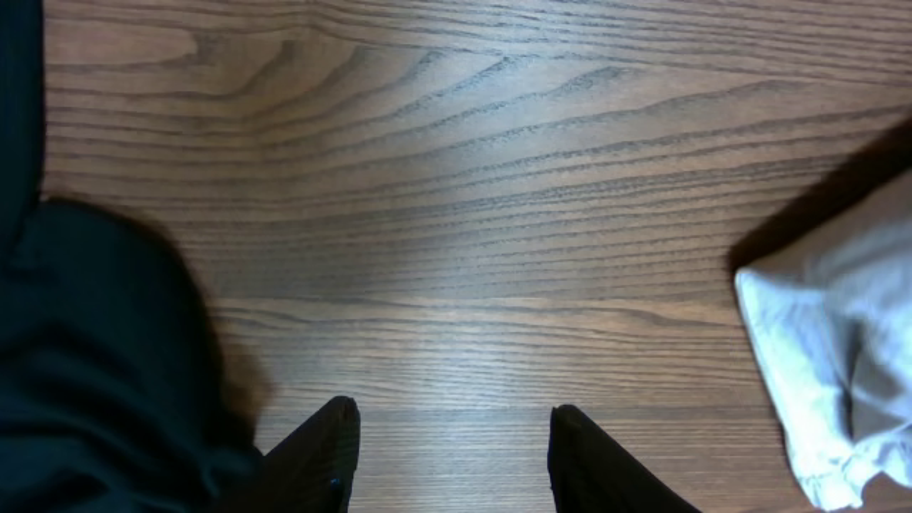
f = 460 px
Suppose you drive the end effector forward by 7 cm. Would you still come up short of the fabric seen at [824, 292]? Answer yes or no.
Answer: Yes
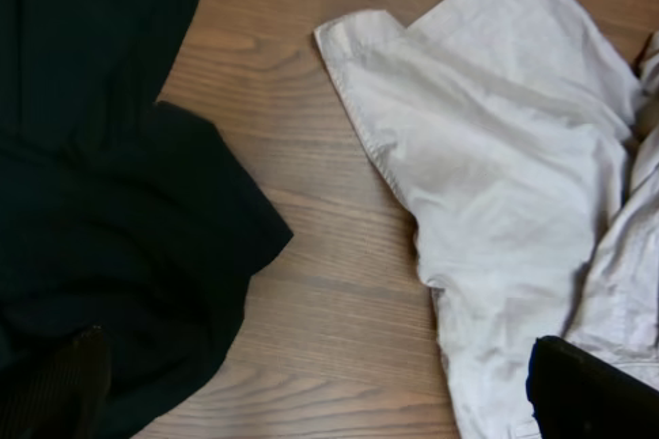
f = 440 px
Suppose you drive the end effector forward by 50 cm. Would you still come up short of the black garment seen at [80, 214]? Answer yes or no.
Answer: No
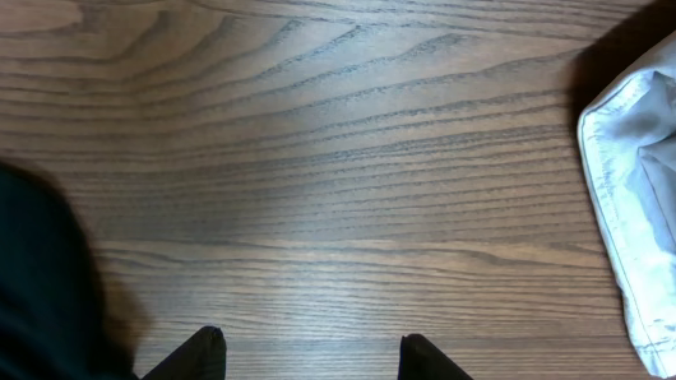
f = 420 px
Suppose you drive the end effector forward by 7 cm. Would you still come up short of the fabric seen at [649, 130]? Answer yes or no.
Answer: Yes
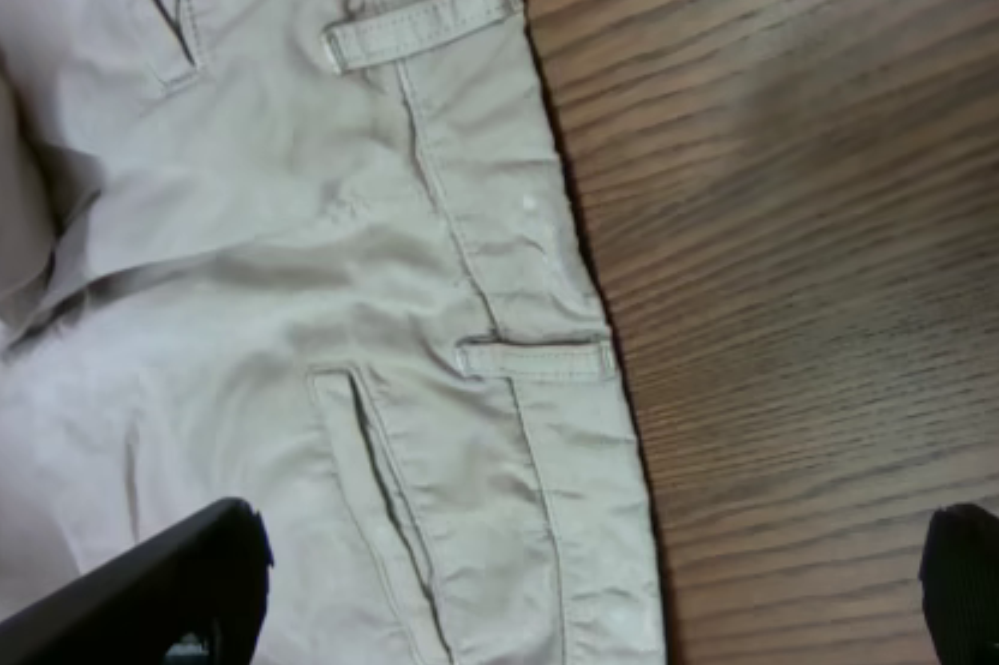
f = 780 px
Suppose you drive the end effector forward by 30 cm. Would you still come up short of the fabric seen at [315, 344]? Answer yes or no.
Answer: No
